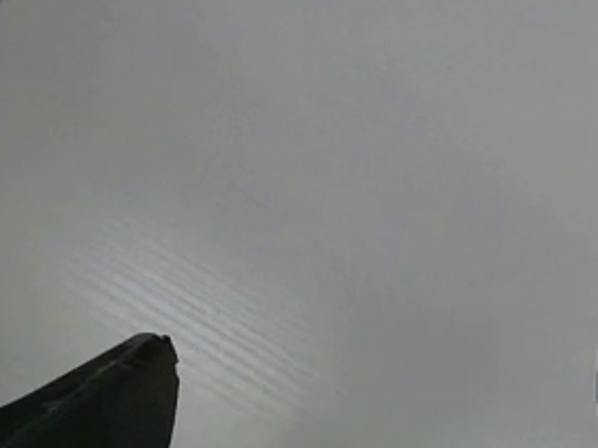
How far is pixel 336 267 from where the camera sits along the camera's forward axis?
1.168ft

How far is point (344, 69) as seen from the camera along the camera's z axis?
14.89 inches

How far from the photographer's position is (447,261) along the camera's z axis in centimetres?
36.3

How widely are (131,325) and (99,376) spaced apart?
222 mm

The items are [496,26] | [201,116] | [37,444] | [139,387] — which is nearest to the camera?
[37,444]

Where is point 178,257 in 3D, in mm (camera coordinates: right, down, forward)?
(-48, 14, 349)

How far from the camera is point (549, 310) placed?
363 mm

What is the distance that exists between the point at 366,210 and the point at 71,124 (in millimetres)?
125

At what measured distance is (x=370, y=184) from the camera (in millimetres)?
367

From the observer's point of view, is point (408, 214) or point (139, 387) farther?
point (408, 214)

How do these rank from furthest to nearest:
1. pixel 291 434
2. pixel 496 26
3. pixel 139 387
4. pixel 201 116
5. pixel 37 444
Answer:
pixel 496 26 > pixel 201 116 > pixel 291 434 > pixel 139 387 > pixel 37 444

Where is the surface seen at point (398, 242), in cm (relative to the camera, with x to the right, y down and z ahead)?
(4.4, 0.8, 36.2)

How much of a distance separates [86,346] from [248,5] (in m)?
0.162

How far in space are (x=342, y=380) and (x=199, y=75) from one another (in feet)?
0.470

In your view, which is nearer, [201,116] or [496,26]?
[201,116]

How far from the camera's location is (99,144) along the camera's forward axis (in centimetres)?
35.7

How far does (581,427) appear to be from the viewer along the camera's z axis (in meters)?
0.352

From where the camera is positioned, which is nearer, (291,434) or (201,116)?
(291,434)

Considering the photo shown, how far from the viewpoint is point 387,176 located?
14.51 inches

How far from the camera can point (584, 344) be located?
1.184ft

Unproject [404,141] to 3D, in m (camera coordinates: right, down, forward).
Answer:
(0.048, -0.037, 0.374)

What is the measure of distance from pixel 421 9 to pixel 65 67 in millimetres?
159

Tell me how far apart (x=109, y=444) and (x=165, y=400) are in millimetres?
27
